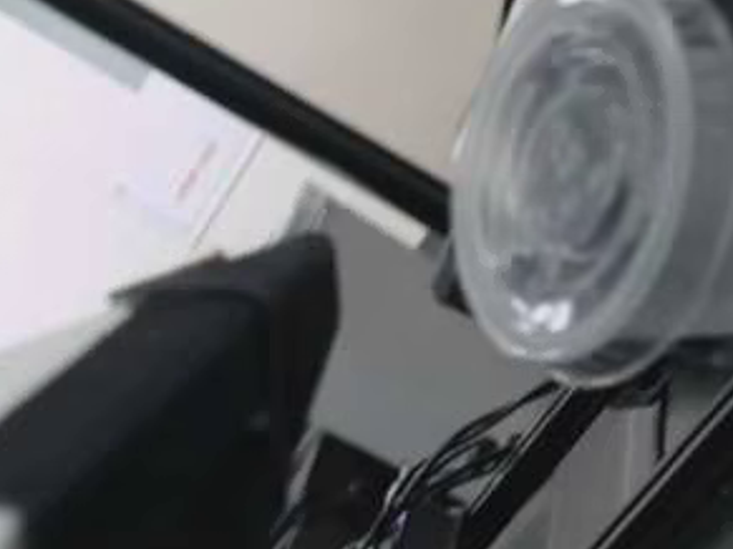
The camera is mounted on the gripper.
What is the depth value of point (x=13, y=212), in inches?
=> It's about 98.4 in away.
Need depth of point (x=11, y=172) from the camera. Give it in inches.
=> That's 97.4 in.
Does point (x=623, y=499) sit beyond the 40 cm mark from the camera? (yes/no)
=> yes
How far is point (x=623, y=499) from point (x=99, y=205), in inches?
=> They're about 72.1 in apart.
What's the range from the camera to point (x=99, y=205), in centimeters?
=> Its depth is about 247.4 cm.
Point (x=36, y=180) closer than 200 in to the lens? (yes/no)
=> yes
